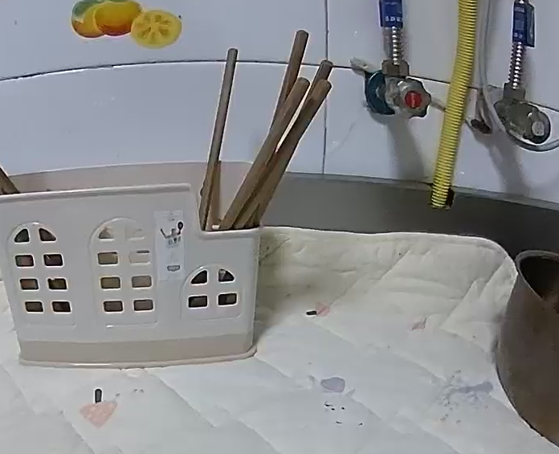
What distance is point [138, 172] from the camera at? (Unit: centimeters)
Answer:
38.4
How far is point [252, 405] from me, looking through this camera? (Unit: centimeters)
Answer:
32.6
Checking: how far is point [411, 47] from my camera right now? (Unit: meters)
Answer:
0.462
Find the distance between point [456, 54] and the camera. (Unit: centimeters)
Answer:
45.5
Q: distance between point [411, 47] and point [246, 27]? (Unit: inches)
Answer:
6.3
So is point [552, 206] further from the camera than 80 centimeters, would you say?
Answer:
no
